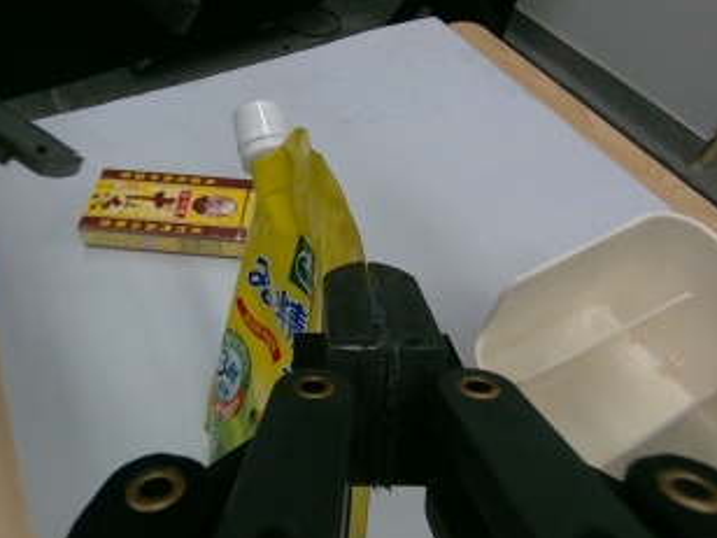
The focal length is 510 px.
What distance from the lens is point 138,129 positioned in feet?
1.427

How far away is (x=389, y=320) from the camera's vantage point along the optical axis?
8.7 cm

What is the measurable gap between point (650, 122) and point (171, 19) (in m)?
1.537

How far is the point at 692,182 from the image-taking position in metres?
1.359

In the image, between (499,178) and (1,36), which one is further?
(1,36)

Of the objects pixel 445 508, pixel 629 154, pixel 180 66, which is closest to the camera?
pixel 445 508

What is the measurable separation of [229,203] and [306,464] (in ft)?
1.072

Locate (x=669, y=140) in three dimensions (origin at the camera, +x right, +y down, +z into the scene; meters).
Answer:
(0.830, -0.344, 1.417)

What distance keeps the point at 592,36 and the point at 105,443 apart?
162.0 centimetres

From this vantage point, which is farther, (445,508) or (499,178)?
(499,178)

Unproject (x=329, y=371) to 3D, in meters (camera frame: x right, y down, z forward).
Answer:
(-0.004, 0.015, 0.074)

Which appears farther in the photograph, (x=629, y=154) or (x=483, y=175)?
(x=629, y=154)

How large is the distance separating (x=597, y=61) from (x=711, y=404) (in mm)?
1439

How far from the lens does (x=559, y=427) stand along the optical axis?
12.07 inches

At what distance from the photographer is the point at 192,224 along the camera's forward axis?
1.144ft

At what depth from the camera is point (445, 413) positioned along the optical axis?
0.227ft

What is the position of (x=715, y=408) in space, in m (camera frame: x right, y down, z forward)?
(0.210, 0.082, 0.312)

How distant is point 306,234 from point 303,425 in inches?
4.23

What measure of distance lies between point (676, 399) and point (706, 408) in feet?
0.050

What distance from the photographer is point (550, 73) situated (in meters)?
1.594

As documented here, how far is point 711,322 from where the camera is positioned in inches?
11.78

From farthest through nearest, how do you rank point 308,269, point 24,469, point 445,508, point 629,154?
point 629,154 > point 24,469 > point 308,269 > point 445,508

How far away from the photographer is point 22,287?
13.18 inches
